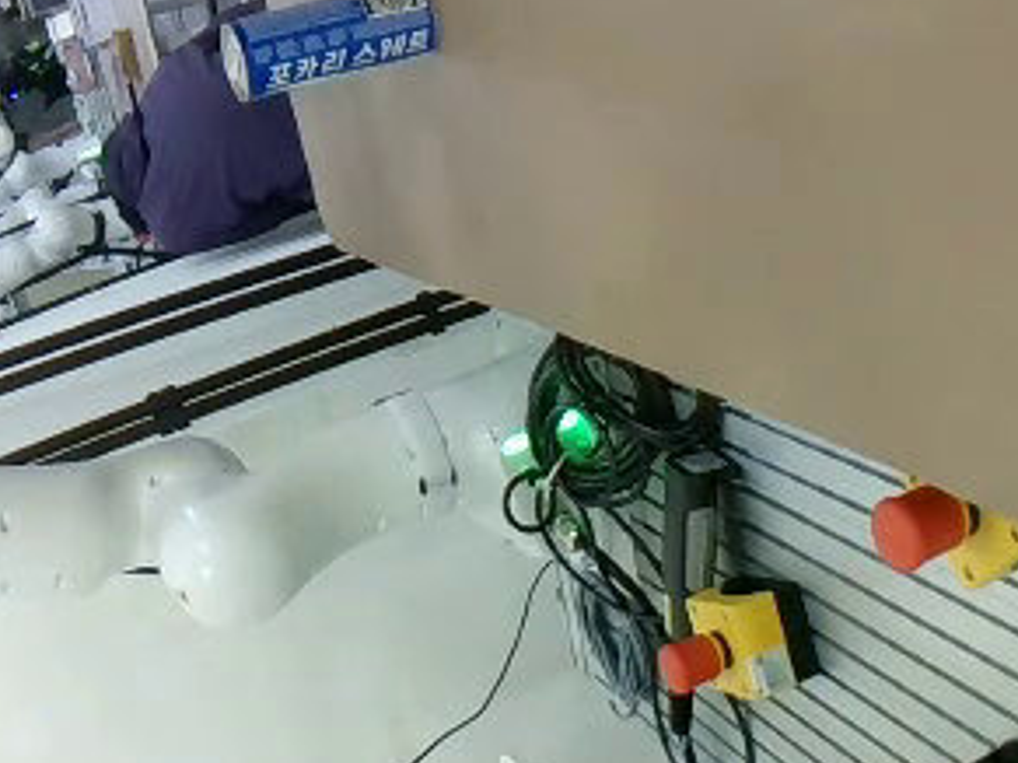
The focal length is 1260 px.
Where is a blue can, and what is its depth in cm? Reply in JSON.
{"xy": [316, 40], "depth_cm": 76.4}
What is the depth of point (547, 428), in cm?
106.7
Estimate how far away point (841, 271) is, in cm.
49.4
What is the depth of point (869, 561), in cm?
79.0
